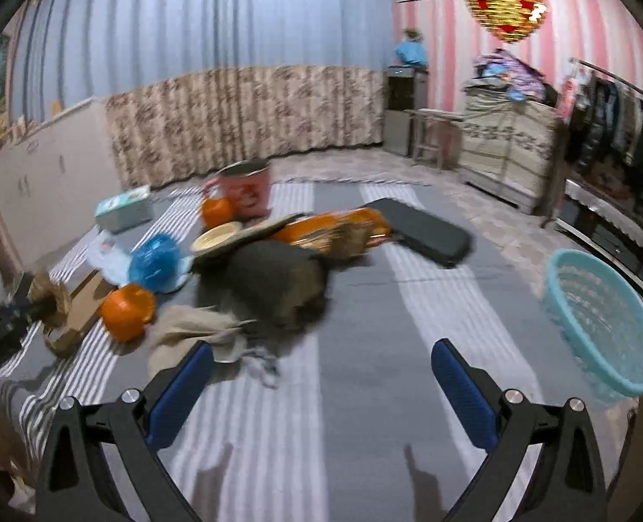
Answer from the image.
Depth to the spot at pixel column 391, row 243, please.
Around 1.0 ft
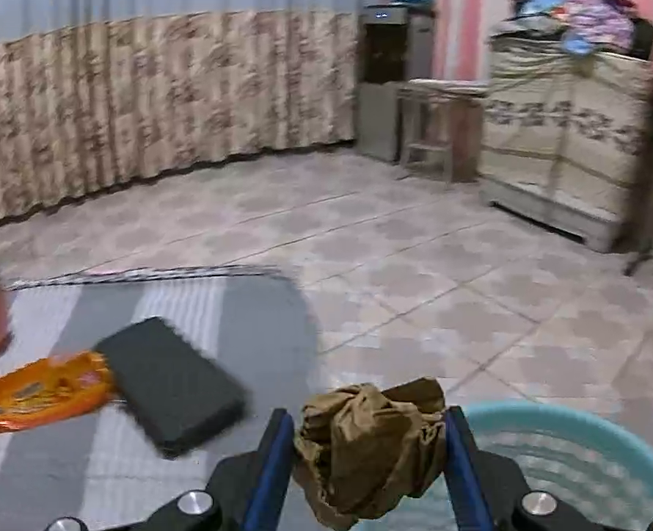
Depth to the spot at pixel column 133, row 164, please.
Around 7.8 ft
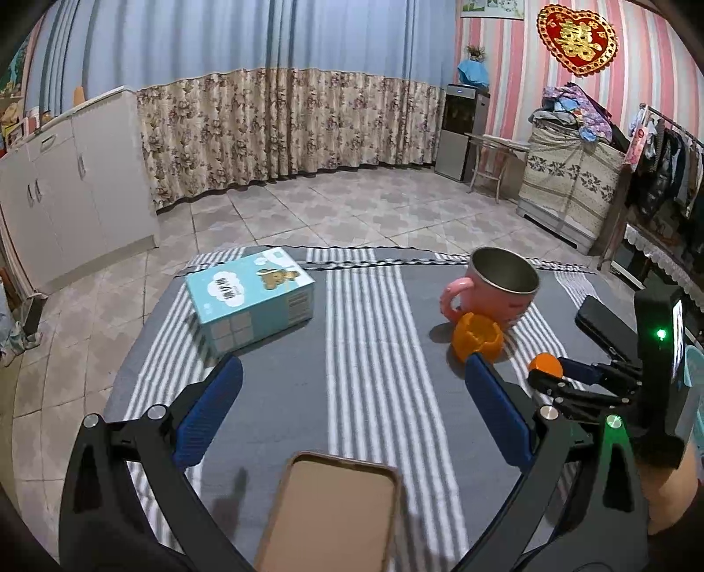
Depth to the spot at pixel column 416, row 411, please.
Around 0.6 ft
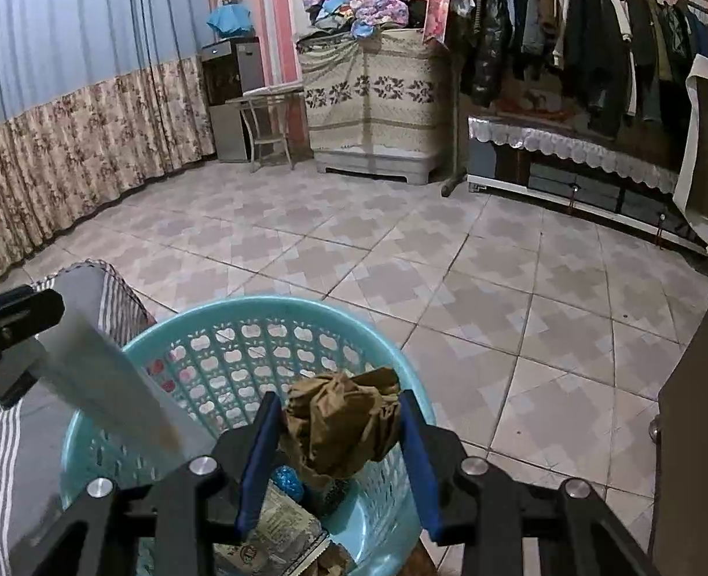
Depth to the spot at pixel column 270, row 286, please.
Around 3.9 ft
